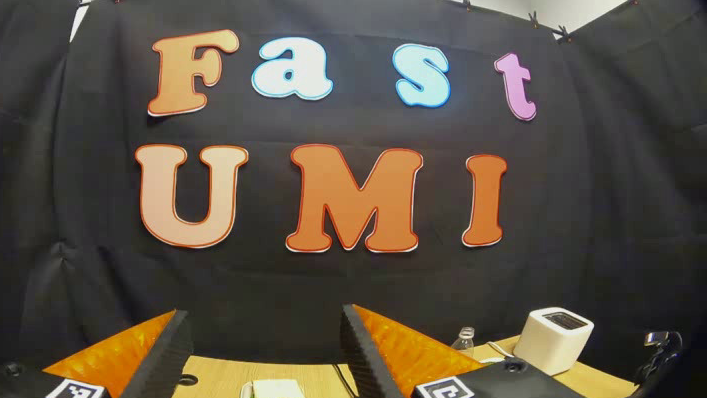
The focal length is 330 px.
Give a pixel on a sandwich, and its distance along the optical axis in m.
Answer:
[273,395], 0.551 m

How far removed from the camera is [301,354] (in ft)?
2.594

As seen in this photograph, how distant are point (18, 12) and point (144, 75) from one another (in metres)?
0.494

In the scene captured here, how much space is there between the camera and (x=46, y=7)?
458 millimetres

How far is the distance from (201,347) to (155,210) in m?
0.452

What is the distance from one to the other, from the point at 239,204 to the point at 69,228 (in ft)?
1.617

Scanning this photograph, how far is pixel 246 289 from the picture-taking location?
0.742 meters

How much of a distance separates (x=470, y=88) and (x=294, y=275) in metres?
0.772

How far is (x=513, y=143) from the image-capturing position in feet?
2.945

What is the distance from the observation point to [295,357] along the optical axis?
78.8 centimetres

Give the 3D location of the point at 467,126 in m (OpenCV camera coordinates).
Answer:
(0.338, -0.219, 0.860)

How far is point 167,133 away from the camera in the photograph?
72.0 centimetres

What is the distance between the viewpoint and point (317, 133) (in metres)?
0.782

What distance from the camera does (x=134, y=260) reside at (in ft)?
2.269

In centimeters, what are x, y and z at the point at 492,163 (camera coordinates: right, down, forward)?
(40.9, -10.1, 86.1)
